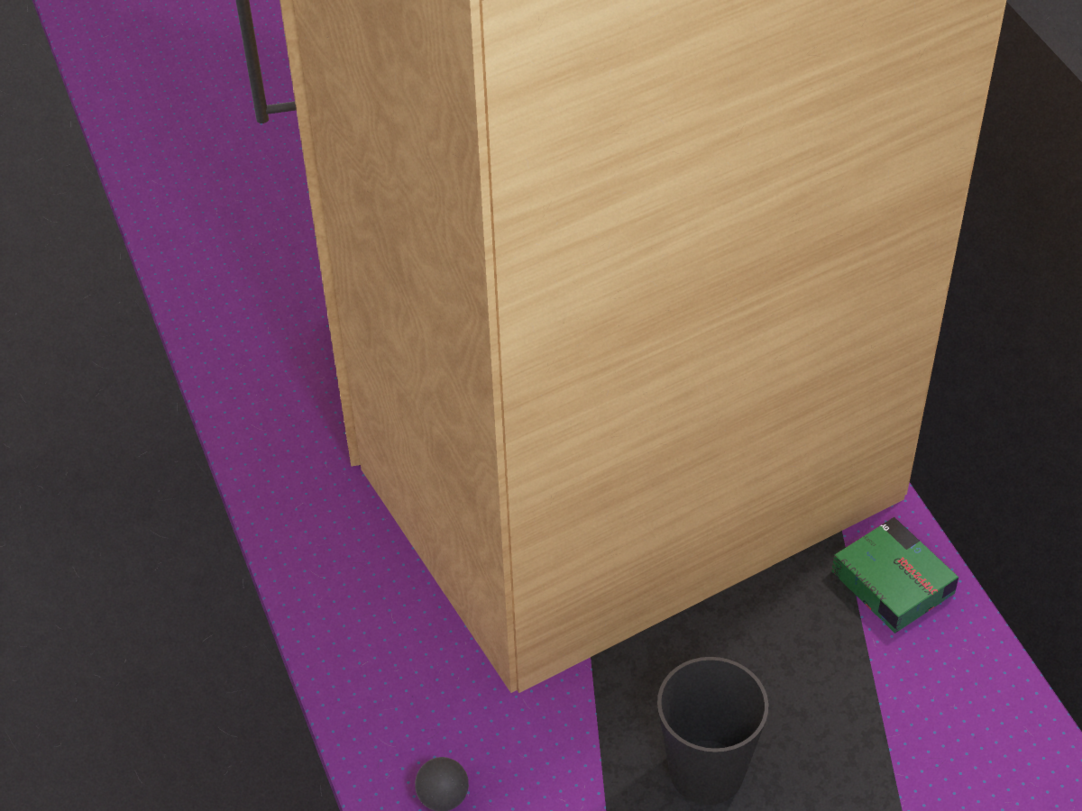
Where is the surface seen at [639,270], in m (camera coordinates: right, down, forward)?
(0.067, -0.092, 1.298)

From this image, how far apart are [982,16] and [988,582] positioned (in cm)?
113.4

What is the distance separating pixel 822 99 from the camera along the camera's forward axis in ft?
4.188

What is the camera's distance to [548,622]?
60.90 inches

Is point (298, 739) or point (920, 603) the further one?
point (298, 739)

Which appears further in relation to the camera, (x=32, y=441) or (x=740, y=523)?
(x=32, y=441)

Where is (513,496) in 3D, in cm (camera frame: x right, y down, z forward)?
(-2.0, 6.7, 140.1)

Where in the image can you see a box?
[894, 574]

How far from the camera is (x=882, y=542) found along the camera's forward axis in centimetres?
166.1

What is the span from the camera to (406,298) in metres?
1.407

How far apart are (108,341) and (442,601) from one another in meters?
1.379

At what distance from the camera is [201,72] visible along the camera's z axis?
7.029 ft

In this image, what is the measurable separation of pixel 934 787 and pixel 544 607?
1.135ft

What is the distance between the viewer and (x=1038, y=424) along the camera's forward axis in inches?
81.39

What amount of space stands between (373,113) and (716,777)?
0.578 metres

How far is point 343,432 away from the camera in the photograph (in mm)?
1791

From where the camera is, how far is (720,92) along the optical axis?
1218mm

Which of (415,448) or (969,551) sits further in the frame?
(969,551)

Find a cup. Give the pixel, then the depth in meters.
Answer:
[710, 719], 1.542 meters
